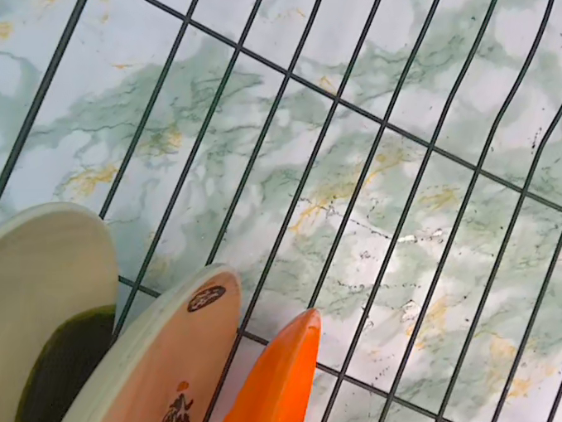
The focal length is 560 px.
<question>Length of the straight line joining the surface at (526,289) and the surface at (59,210) (mm)? Digits only.</question>
<answer>228</answer>
<question>How far is it from the surface at (310,204) over to the surface at (493,138) (mm)? Digits only.</question>
<answer>104</answer>
<question>distance from camera to the surface at (367,342) (mm)? Digits only.</question>
<answer>284</answer>
<question>Estimate the distance between the camera and the surface at (59,210). I need it in mm. Digits only.</question>
<answer>197</answer>
<question>distance camera the surface at (526,289)
I need it in mm. Digits only.</question>
<answer>285</answer>
<question>Find the distance between the surface at (493,138) and the camera. I need it in mm. Digits only.</question>
<answer>291</answer>
<question>Calculate the distance from the surface at (300,27) to the surface at (367,342). I need it in mm. Digits only.</question>
<answer>157</answer>
